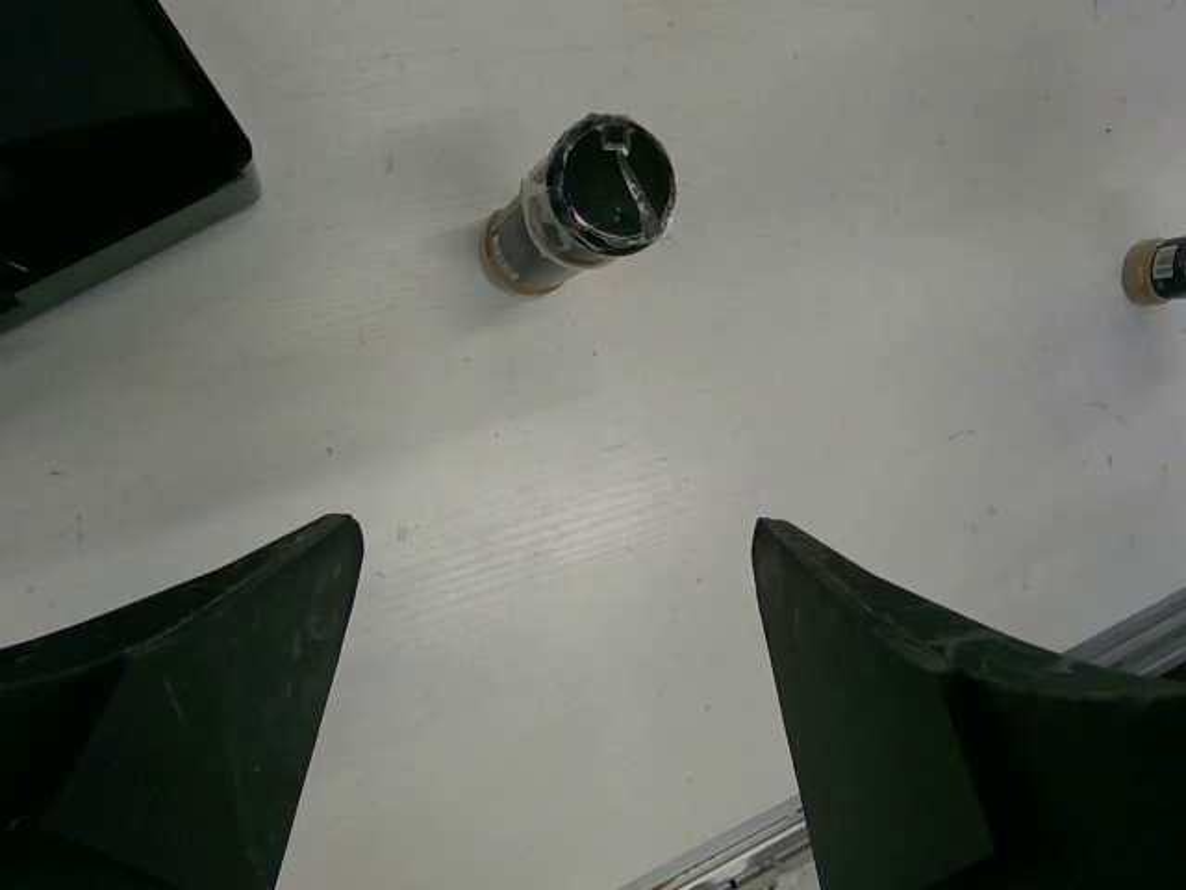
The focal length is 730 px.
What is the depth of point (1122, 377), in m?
0.443
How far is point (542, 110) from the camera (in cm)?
31.2
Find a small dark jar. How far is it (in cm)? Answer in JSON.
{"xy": [577, 199], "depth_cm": 21.1}
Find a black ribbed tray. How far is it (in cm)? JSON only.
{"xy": [95, 110], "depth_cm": 22.2}
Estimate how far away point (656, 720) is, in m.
0.352
